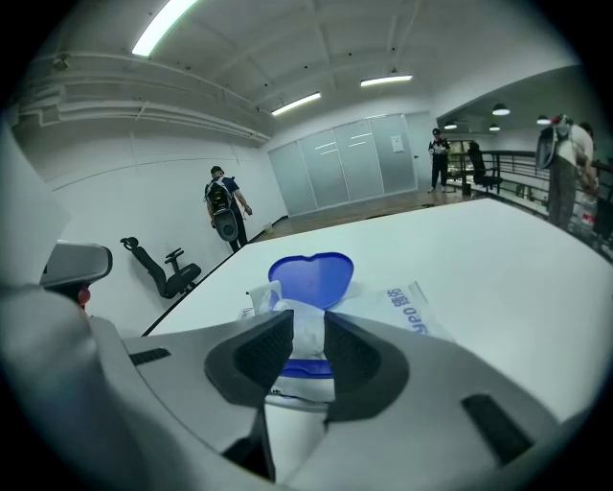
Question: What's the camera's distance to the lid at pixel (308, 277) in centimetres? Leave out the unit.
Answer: 17.6

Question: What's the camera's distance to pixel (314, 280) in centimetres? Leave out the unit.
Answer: 17.3

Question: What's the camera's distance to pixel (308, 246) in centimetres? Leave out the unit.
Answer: 35.8

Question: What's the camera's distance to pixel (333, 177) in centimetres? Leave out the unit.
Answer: 405.9

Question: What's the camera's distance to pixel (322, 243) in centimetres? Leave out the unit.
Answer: 35.8

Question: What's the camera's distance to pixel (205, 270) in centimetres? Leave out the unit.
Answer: 212.7

